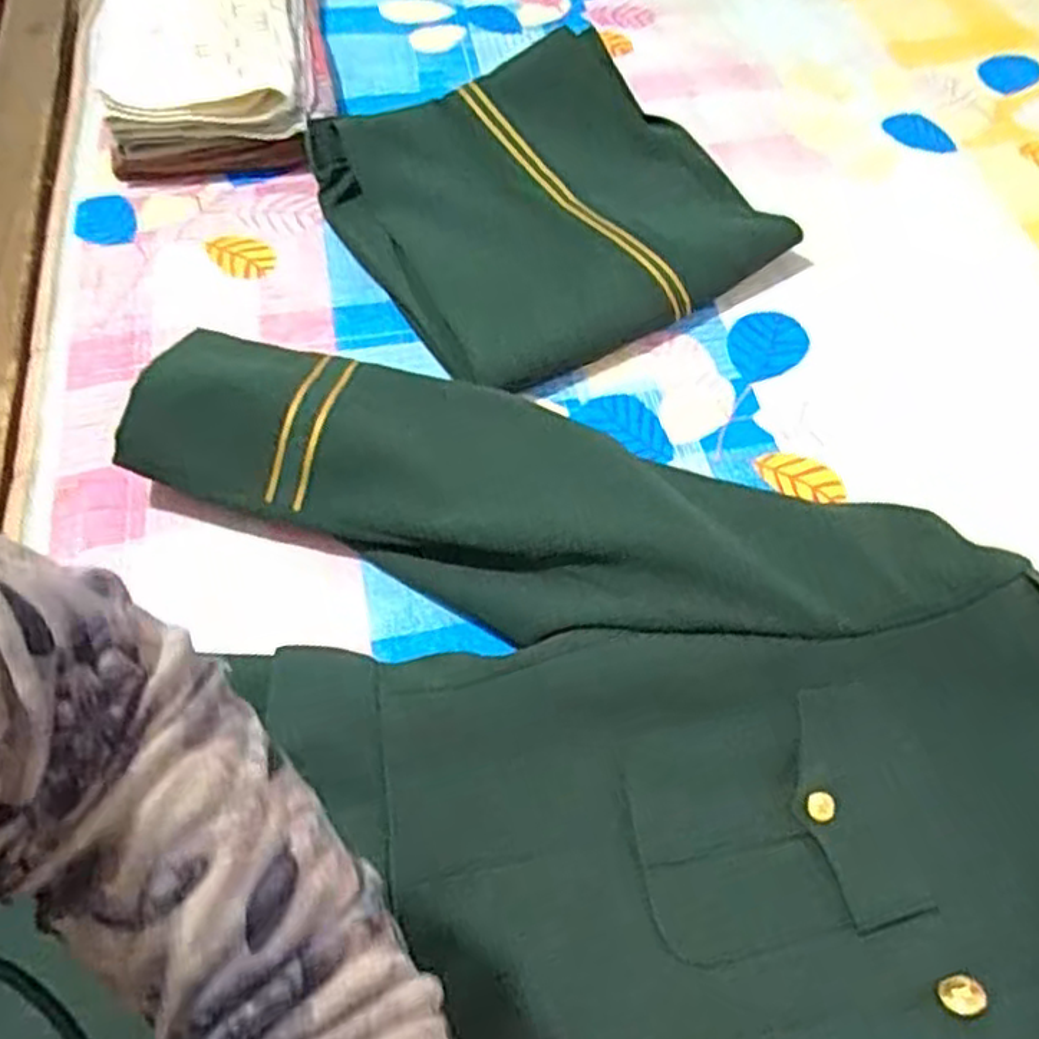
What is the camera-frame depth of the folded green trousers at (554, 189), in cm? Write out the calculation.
Edges: (310, 127), (798, 241)
Real size across the view ≈ 42.2 cm
Size in pixels = √((798 − 310)² + (241 − 127)²) = 501 px
Focal length ≈ 910 px
Depth = focal length × real size / size in pixels = 910 × 42.2 / 501 = 76.7 cm
